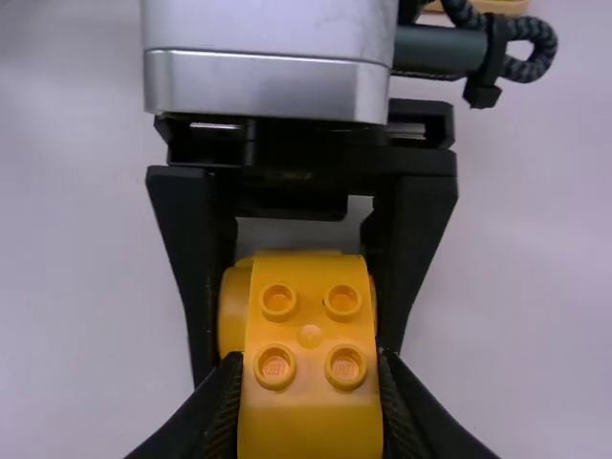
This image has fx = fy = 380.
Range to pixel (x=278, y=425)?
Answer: 83 millimeters
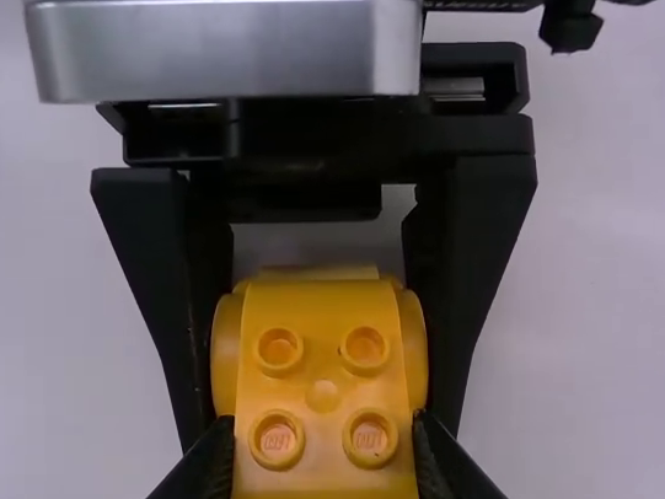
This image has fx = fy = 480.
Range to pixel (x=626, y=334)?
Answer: 157 millimeters
